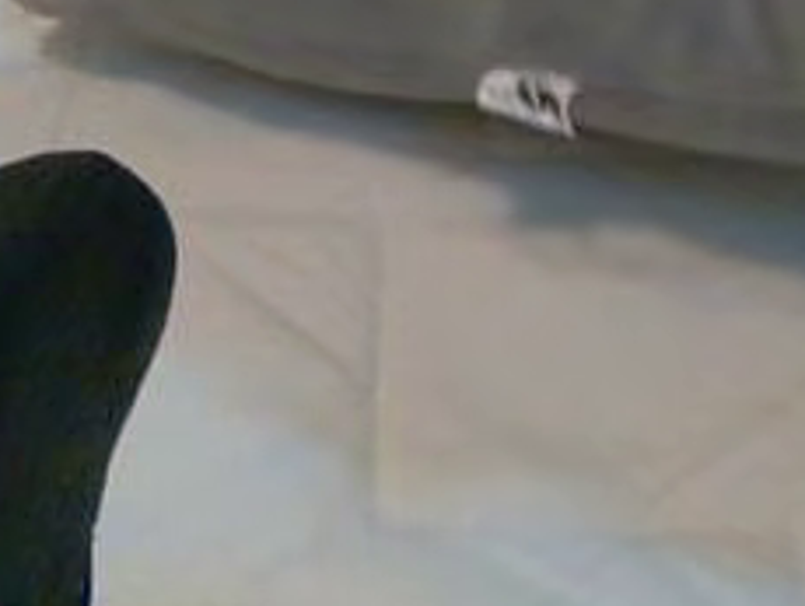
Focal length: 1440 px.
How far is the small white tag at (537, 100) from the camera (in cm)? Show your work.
True span ≈ 2.3 cm
Endpoints: (476, 85), (572, 109)
Span in pixels = sqrt((572 - 476)^2 + (109 - 85)^2) = 99 px
Distance from the camera = focal length * true span / span in pixels = 1440 * 2.3 / 99 = 33.5 cm
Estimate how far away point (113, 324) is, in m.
0.092
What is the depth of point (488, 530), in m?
0.307
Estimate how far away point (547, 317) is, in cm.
34.6
